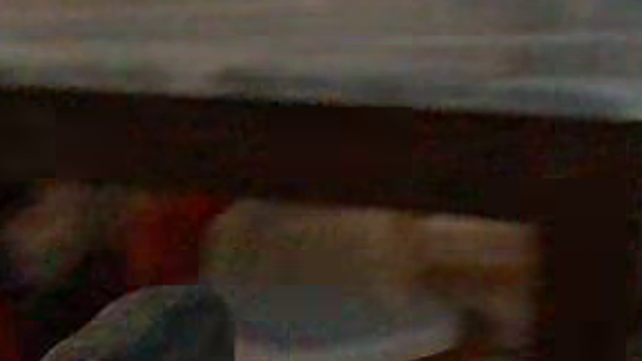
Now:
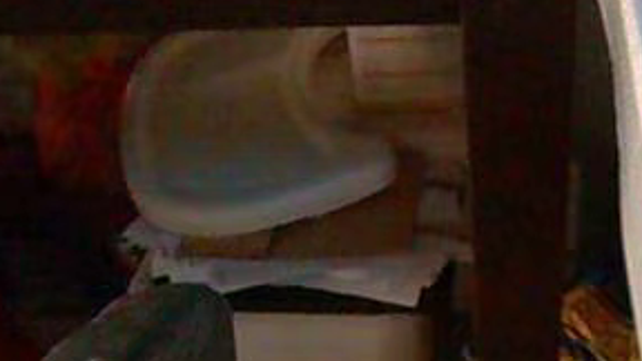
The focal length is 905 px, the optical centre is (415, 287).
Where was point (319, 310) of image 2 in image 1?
out of view
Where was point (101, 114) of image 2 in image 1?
[187, 247]
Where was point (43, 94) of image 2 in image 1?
[137, 222]
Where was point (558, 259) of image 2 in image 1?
out of view
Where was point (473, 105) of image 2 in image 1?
[534, 301]
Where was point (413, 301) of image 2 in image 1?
out of view
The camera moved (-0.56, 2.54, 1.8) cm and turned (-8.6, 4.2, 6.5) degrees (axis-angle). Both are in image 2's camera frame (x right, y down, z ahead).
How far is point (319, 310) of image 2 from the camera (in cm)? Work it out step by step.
Match in image 1: out of view, so can't triangulate
Depth ~ 86.6 cm
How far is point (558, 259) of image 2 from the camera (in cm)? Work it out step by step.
Match in image 1: out of view, so can't triangulate
Depth ~ 56.6 cm
